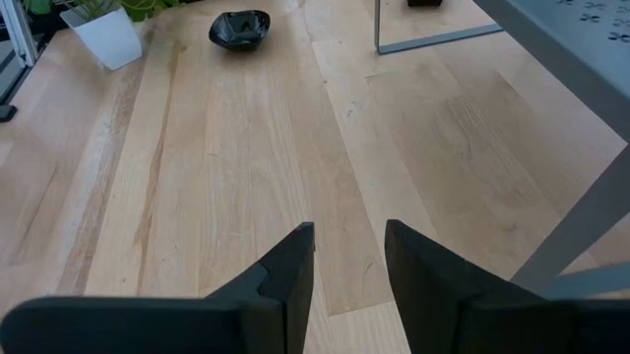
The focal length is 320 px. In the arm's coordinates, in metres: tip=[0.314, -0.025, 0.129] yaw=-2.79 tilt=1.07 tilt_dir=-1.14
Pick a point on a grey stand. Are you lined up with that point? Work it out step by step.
Grey stand: pixel (416, 43)
Going straight down, the gripper lands at: (361, 334)
Offset right in the image ~ 0.100 m
Offset up in the image ~ 0.333 m
Image right, in the arm's axes = (cos(yaw), sin(yaw)) = (cos(-2.79), sin(-2.79)) = (-0.939, -0.344)
Image up, in the arm's axes = (-sin(yaw), cos(yaw)) = (0.344, -0.939)
Move = offset right * image right + offset up * image up = 0.100 * (-0.939, -0.344) + 0.333 * (0.344, -0.939) = (0.021, -0.347) m
New position = tip + move = (0.314, -0.025) + (0.021, -0.347) = (0.335, -0.372) m
Distance to move = sqrt(0.021**2 + (-0.347)**2) = 0.348 m
Lined up (within 0.02 m)? 0.348 >= 0.02, so no
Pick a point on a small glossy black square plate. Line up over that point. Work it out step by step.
Small glossy black square plate: pixel (239, 29)
Going straight down, the gripper lands at: (361, 334)
Offset right in the image ~ -0.129 m
Offset up in the image ~ 0.380 m
Image right, in the arm's axes = (cos(yaw), sin(yaw)) = (cos(-2.79), sin(-2.79)) = (-0.939, -0.344)
Image up, in the arm's axes = (-sin(yaw), cos(yaw)) = (0.344, -0.939)
Move = offset right * image right + offset up * image up = -0.129 * (-0.939, -0.344) + 0.380 * (0.344, -0.939) = (0.252, -0.312) m
New position = tip + move = (0.314, -0.025) + (0.252, -0.312) = (0.566, -0.337) m
Distance to move = sqrt(0.252**2 + (-0.312)**2) = 0.401 m
Lined up before the move (within 0.02 m)? 0.401 >= 0.02, so no
